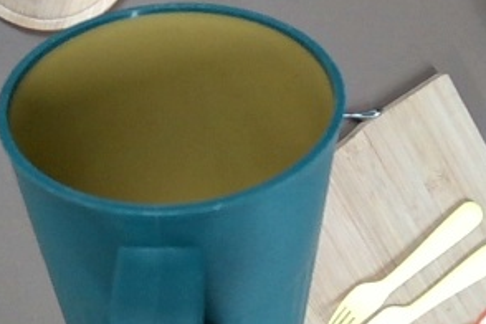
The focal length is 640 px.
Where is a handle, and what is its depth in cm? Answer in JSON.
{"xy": [465, 219], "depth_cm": 52.1}
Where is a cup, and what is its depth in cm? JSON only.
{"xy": [167, 133], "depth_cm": 19.7}
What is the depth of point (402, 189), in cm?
52.0
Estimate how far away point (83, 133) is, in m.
0.182
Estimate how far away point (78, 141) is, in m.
0.182
